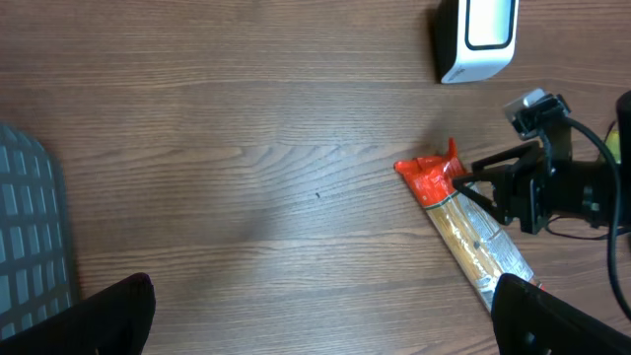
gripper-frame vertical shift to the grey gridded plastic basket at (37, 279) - 5.2 inches down
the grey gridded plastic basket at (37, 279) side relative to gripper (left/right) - Left
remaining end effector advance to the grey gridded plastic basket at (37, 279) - 5.6 inches
